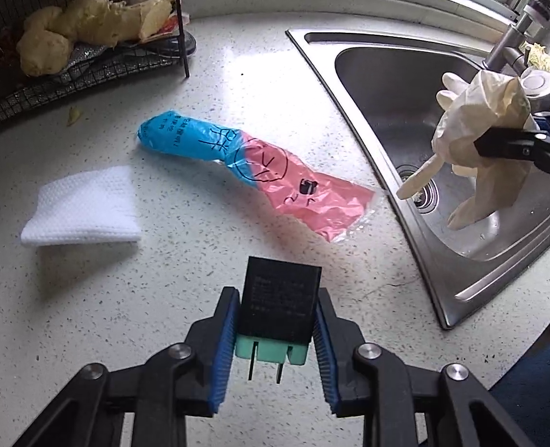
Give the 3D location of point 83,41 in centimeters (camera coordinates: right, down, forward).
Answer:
(-19.2, -18.2, 20.8)

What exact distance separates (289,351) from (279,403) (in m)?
0.12

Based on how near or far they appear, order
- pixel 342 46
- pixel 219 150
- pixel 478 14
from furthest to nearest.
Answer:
pixel 478 14 > pixel 342 46 > pixel 219 150

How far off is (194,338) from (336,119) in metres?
0.28

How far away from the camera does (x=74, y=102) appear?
0.880 ft

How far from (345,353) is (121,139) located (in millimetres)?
275

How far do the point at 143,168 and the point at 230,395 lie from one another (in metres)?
0.20

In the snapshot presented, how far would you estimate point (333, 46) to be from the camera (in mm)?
365

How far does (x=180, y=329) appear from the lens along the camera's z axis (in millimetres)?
200

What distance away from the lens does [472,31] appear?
49.4cm

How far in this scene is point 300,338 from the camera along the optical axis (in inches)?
3.83

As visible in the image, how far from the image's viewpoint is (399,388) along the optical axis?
0.202ft

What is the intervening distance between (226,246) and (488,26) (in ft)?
2.75

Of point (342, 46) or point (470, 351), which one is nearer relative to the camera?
point (470, 351)

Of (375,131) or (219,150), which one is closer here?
(219,150)

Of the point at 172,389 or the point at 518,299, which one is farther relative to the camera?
the point at 518,299

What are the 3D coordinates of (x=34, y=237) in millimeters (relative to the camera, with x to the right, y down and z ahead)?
(-168, 11, 156)

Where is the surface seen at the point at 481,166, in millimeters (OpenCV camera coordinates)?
(122, -33, 141)

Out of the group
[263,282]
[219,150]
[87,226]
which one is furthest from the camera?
[219,150]

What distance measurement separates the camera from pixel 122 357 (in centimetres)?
18.4

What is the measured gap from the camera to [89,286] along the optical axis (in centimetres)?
20.0

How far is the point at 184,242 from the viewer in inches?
8.90

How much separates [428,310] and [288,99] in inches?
9.97
